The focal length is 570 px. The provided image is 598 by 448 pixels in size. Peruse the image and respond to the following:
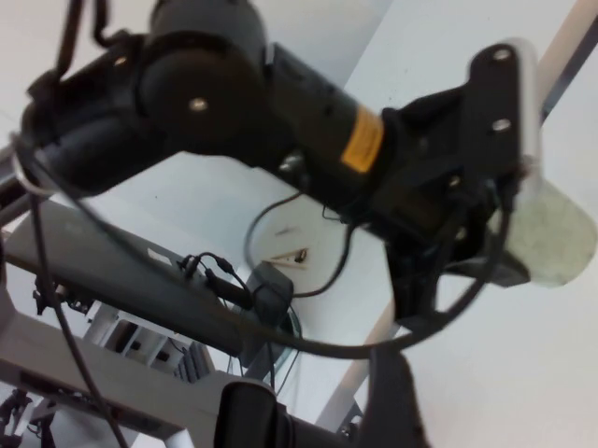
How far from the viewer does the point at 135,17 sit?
133.9cm

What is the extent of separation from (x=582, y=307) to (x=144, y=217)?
1422mm

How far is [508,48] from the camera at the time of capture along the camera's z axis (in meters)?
0.28

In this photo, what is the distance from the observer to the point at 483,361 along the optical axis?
51.3 cm

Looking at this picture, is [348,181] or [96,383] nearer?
[348,181]

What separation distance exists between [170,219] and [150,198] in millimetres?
88

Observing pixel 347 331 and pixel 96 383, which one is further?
pixel 347 331

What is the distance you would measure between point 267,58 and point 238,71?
3.0cm

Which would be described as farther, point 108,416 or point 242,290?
point 242,290

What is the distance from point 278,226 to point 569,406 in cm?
82.0

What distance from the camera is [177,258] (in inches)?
42.71

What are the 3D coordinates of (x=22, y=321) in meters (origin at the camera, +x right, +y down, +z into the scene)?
(-0.216, 0.067, 0.451)

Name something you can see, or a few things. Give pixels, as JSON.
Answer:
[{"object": "cup", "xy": [560, 245]}]

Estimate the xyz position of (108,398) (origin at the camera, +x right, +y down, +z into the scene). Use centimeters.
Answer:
(-14.7, 12.7, 44.6)

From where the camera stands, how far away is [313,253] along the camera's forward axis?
0.96 m

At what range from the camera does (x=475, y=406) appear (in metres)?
0.50

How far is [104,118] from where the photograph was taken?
27.6cm

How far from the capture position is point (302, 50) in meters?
1.49
